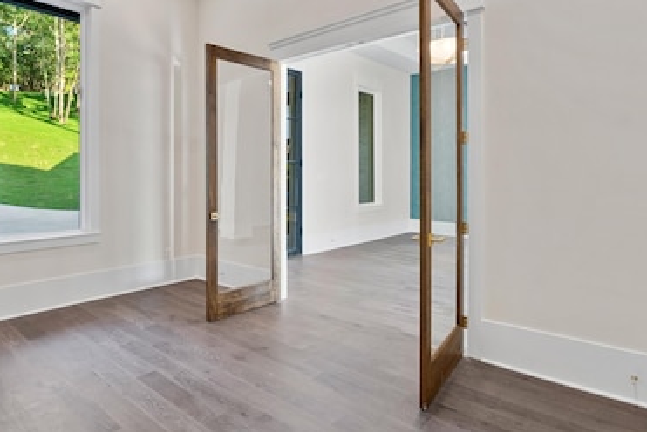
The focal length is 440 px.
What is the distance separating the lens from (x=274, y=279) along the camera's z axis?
4118 mm

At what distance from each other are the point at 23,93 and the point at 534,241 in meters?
4.20

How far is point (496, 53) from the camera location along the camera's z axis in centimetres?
282

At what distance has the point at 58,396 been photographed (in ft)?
7.42

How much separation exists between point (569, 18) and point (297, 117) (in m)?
3.84

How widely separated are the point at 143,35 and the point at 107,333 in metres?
2.93

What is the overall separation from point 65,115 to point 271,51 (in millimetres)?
2085

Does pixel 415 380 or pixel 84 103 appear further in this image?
pixel 84 103

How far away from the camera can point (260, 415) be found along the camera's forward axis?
2.25 m

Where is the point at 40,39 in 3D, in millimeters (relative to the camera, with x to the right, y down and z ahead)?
(-2651, -1654, 3607)

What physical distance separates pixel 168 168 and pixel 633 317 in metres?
3.95

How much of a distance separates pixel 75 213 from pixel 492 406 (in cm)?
371

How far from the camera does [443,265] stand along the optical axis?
5.21 metres

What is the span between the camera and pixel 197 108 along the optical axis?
15.4ft

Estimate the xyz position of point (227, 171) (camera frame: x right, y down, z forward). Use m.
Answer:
(-0.91, -0.42, 3.92)

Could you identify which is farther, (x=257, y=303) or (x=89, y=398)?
(x=257, y=303)

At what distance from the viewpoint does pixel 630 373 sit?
2607 mm

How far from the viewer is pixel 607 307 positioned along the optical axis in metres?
2.65

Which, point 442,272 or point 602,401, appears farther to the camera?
point 442,272

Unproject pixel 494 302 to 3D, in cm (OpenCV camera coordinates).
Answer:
(102, 51, 298)

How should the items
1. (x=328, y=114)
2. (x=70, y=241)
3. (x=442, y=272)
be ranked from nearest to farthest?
(x=70, y=241) → (x=442, y=272) → (x=328, y=114)

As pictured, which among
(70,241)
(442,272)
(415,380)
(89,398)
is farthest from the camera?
(442,272)

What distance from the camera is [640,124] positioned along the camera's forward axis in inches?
97.6
